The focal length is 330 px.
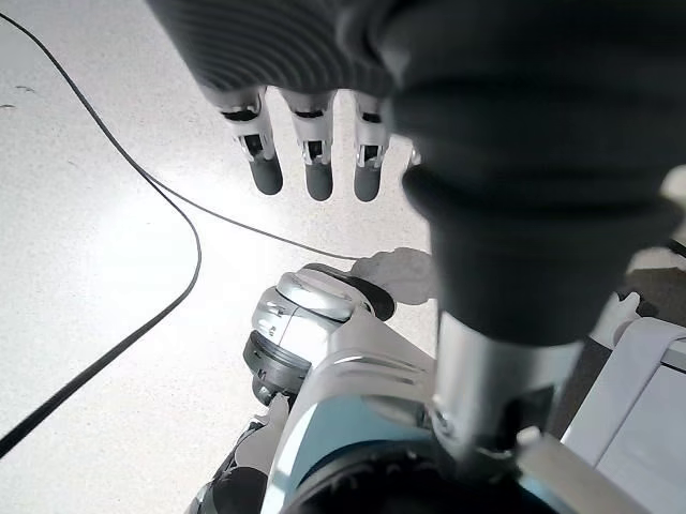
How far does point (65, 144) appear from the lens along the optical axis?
599mm

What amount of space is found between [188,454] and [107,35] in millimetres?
770

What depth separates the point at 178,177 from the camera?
0.598m

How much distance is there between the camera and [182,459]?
0.639 m

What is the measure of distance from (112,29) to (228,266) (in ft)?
1.468

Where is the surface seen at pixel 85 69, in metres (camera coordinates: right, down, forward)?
(-0.441, -0.381, 0.576)

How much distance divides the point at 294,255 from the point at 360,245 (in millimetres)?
132

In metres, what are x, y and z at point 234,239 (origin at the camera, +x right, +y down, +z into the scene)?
(-0.193, -0.087, 0.614)

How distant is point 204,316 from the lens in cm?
62.1

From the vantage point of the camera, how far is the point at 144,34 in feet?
1.848

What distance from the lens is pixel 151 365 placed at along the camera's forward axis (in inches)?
24.56

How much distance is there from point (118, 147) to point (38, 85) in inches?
7.01

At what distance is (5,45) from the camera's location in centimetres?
57.8

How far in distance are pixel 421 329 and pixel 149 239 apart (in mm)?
558

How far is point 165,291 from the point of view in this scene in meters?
0.617

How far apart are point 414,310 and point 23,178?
78.7 cm

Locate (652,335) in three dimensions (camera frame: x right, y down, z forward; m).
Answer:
(0.483, 0.076, 0.502)

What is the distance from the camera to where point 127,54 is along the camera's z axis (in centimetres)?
56.9
